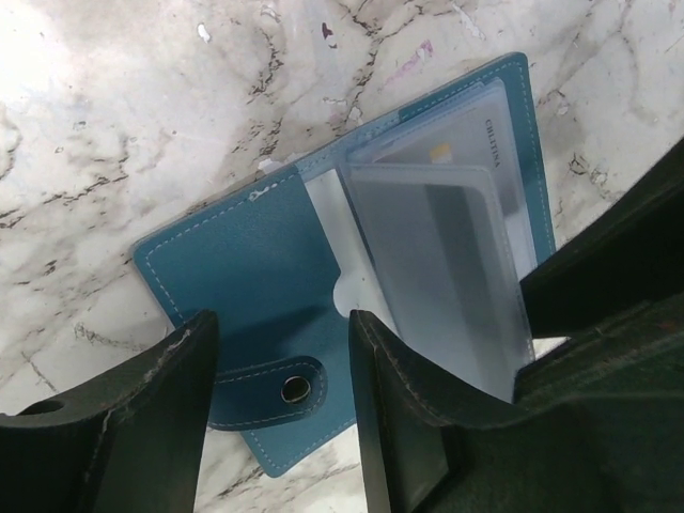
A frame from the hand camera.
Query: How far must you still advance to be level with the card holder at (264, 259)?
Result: 1.9 cm
